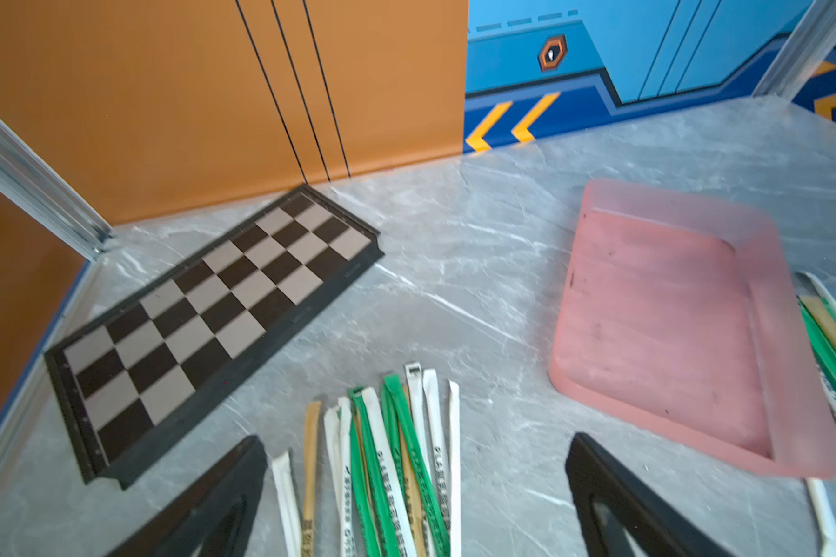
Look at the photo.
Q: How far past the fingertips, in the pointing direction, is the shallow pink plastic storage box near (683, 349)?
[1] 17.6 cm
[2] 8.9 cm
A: 1
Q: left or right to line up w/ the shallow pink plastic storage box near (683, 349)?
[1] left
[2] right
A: 2
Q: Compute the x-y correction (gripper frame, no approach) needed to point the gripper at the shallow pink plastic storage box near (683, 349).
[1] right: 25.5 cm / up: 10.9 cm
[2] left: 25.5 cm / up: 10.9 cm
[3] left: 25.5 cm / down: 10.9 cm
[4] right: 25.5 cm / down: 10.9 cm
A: 4
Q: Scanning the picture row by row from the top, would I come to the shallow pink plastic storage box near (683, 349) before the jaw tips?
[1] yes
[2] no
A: 1
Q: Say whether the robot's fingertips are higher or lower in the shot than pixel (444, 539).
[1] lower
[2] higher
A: 2
